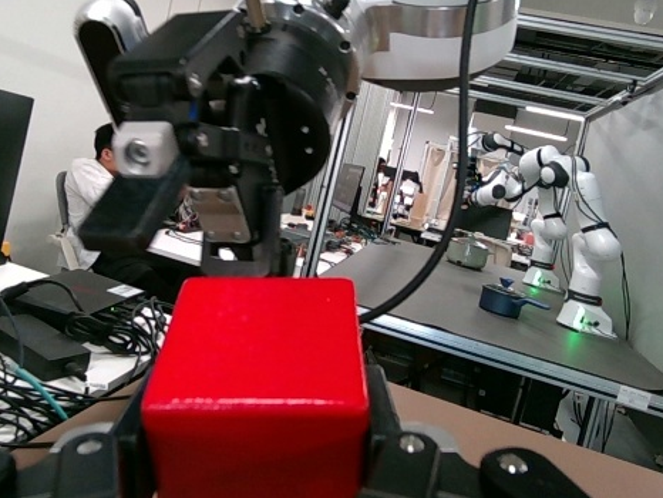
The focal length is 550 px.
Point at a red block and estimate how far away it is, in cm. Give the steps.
Location: (255, 401)
Endpoints: (144, 400), (367, 400)
Apparent span = 367 - 144 = 223 px
True span ≈ 4.8 cm
Distance from the camera = focal length * true span / apparent span = 550 * 4.8 / 223 = 11.8 cm
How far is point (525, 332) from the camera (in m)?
1.960
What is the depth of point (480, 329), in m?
1.847
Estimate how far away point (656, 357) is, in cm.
187.1
